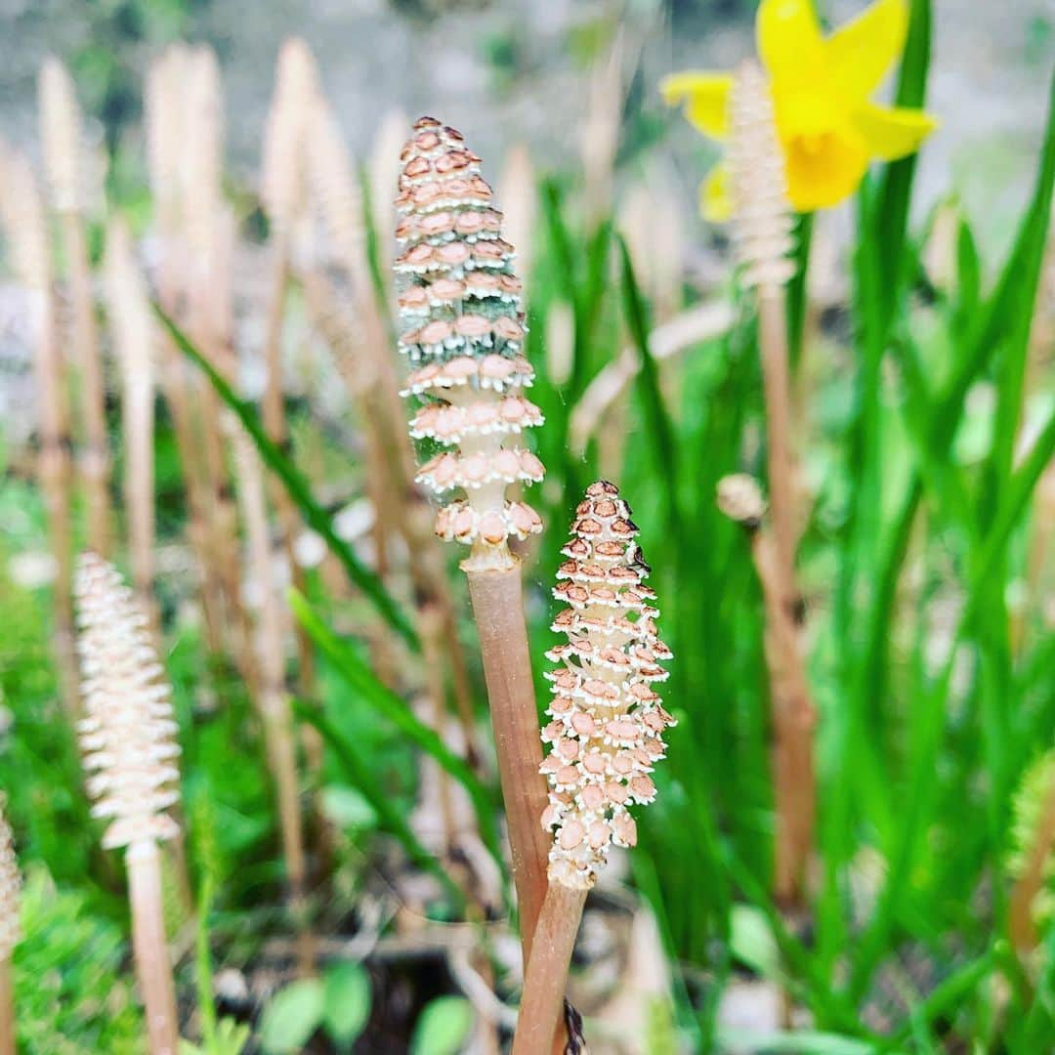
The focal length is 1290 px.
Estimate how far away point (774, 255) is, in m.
0.152
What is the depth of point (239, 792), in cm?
22.5
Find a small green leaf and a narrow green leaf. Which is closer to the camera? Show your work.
Small green leaf: pixel (346, 1001), depth ≈ 19.5 cm
Narrow green leaf: pixel (297, 487), depth ≈ 15.7 cm
Compare the depths: 15.7 < 19.5
Closer: narrow green leaf
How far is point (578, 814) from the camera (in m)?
0.107
